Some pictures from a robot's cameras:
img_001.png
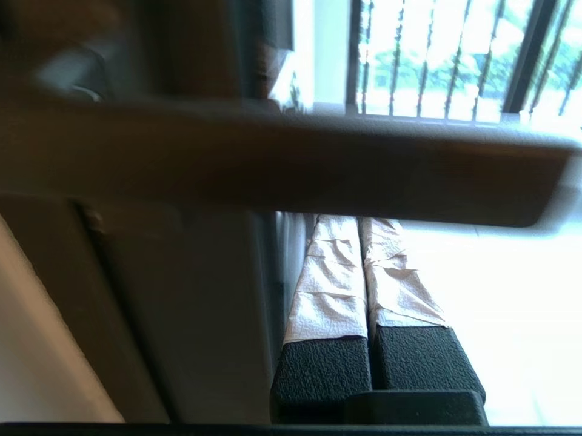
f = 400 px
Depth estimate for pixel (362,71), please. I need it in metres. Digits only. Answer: 1.88
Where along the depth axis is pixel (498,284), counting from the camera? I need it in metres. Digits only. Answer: 1.48
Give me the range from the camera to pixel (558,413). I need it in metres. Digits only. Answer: 1.08
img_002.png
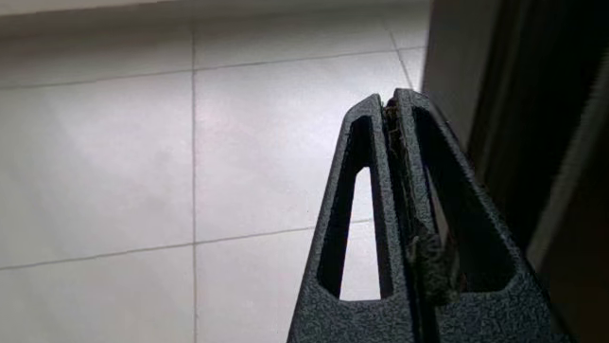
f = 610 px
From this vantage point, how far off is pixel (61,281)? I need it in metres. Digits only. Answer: 1.31
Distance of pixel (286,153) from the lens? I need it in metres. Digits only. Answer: 1.51
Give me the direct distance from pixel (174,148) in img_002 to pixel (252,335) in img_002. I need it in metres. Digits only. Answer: 0.54
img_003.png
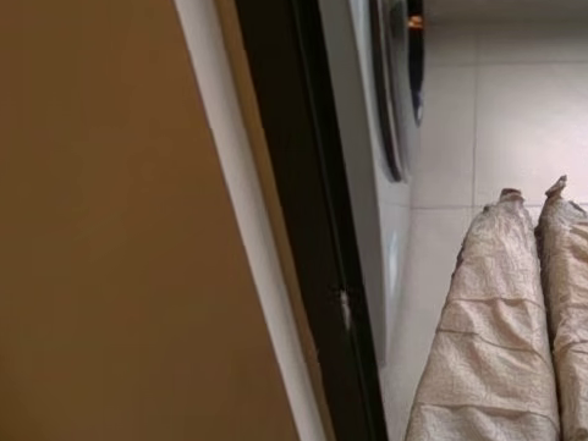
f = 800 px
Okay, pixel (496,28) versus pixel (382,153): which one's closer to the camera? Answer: pixel (382,153)
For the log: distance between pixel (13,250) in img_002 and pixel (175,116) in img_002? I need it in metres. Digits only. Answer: 0.49
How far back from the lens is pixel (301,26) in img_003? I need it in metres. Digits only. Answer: 0.59
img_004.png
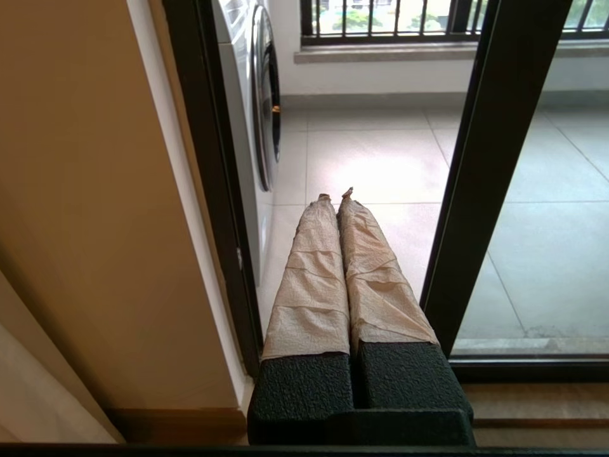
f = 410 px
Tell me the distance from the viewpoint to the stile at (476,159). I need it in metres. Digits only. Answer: 0.61
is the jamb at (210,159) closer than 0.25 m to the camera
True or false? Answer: False.
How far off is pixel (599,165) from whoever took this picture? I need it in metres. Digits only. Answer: 1.75
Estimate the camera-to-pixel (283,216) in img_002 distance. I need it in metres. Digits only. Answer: 1.40
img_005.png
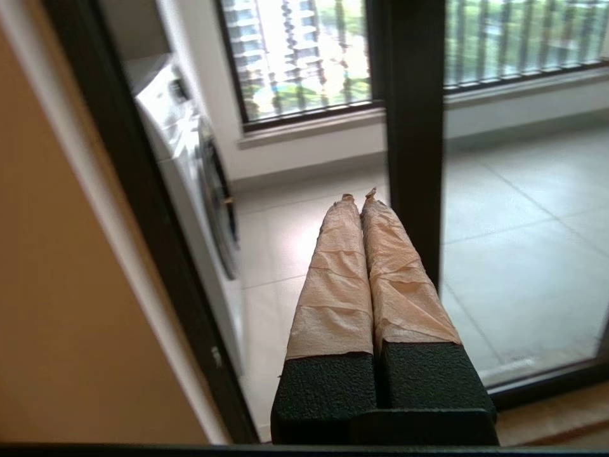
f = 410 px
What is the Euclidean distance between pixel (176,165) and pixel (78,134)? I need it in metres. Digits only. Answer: 0.40
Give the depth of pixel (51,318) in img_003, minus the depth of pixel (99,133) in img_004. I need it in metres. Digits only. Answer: 0.20
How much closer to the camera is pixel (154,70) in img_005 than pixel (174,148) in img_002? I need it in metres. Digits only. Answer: 0.45
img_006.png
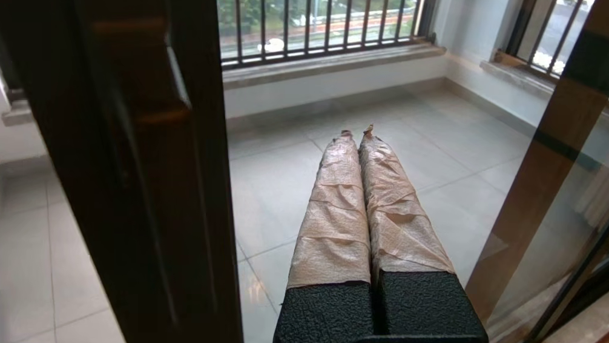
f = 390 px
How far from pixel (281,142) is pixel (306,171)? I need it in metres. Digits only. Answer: 0.27
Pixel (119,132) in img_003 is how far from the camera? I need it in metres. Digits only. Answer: 0.56
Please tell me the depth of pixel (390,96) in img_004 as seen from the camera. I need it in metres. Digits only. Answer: 2.21
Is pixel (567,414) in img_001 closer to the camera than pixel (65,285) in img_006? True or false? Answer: True.
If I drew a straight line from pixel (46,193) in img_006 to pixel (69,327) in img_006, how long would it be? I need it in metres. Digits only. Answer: 0.69
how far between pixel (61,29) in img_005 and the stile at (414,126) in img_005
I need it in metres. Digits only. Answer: 0.45
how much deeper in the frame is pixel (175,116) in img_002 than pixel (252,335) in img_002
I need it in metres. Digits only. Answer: 0.38
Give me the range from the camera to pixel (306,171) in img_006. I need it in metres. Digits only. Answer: 1.91
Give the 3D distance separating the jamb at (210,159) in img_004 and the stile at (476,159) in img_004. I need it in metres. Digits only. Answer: 0.39
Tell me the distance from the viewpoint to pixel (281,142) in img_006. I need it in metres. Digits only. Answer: 2.09
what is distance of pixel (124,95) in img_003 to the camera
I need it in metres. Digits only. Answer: 0.54
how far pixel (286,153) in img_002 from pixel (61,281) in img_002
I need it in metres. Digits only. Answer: 0.57
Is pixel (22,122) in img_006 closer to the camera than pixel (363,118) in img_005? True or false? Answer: True.
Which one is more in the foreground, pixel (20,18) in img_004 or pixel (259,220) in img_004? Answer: pixel (20,18) in img_004
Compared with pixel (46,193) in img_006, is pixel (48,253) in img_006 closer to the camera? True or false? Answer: True.
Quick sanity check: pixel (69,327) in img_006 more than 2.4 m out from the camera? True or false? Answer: False.
